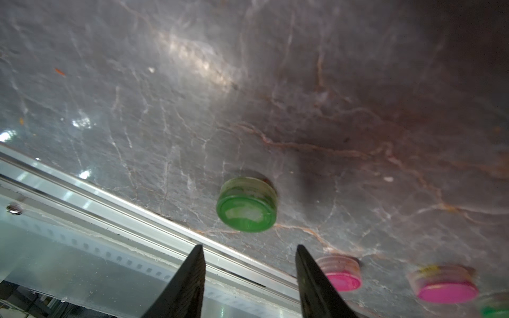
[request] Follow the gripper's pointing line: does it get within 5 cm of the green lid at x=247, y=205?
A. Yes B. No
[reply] A
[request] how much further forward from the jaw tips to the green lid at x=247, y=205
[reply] 0.9 cm
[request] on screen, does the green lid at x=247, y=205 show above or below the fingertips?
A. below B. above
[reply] B
